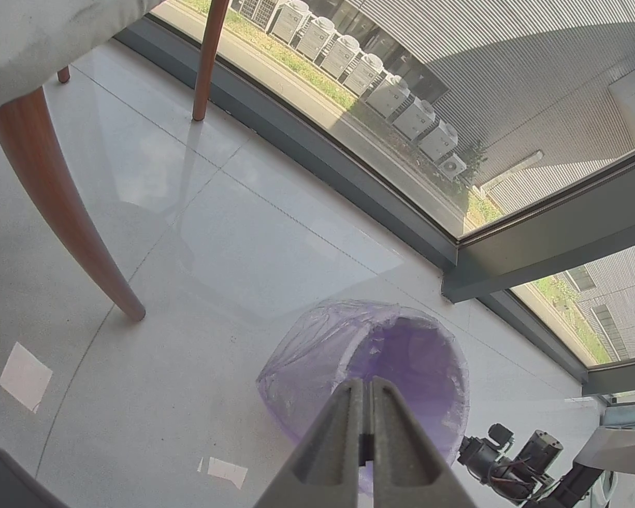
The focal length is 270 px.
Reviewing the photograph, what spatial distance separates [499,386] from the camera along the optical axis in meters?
0.725

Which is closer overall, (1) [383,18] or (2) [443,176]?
(1) [383,18]

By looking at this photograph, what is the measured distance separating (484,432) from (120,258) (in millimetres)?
1004

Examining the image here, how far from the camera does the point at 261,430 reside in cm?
41.1

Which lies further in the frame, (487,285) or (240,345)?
(487,285)

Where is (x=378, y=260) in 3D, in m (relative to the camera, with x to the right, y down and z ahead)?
(0.149, 0.017, 0.649)

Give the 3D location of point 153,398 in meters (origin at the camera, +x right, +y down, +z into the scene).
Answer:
(-0.257, 0.218, 0.358)

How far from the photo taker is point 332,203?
2.080 feet

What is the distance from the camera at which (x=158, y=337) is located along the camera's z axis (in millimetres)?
393

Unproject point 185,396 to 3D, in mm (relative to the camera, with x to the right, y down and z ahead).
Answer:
(-211, 222, 381)

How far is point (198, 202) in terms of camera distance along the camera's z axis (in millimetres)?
489

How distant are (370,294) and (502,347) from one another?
605 mm

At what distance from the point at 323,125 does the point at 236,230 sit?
334mm

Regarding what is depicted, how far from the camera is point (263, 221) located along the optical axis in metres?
0.539

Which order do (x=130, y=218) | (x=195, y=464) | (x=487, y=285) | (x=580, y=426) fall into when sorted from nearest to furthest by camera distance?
(x=195, y=464)
(x=130, y=218)
(x=487, y=285)
(x=580, y=426)

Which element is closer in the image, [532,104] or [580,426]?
[532,104]

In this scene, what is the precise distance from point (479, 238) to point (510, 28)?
0.510 m

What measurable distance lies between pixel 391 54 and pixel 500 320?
915mm

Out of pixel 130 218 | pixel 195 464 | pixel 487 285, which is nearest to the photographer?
pixel 195 464

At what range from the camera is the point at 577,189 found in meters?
0.417

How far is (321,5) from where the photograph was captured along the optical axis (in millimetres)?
401

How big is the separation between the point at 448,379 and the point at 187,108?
716mm

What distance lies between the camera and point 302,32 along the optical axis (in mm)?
458
